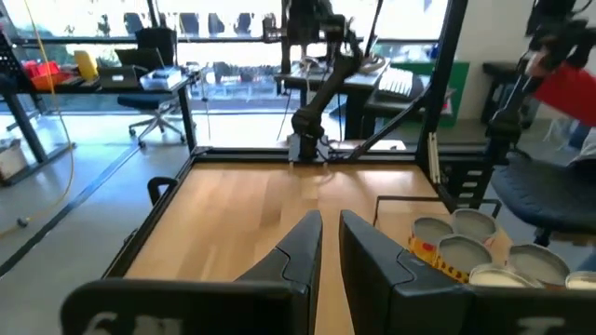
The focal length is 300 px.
The photo places the surface at column 567, row 37 at a depth of 54.9 cm.
The photo places the surface at column 155, row 282 at a depth of 3.6 cm.
The photo places the surface at column 502, row 121 at a depth of 91.5 cm.
The photo places the surface at column 300, row 38 at a depth of 65.5 cm.
The photo places the surface at column 470, row 279 at a depth of 28.1 cm.
The photo places the surface at column 393, row 28 at a depth of 331.8 cm.
The z-distance from the camera to the surface at column 449, row 18 is 77.0 cm.
